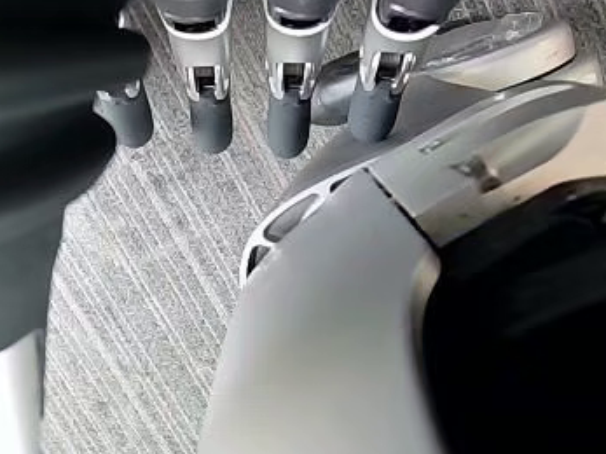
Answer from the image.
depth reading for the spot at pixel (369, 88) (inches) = 6.6
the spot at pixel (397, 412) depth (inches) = 2.8
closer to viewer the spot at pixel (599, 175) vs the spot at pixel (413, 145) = spot at pixel (599, 175)
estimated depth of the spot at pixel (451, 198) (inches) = 5.2
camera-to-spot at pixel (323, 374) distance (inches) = 3.4
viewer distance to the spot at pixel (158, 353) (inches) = 29.7
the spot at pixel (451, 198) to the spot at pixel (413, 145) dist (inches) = 1.5
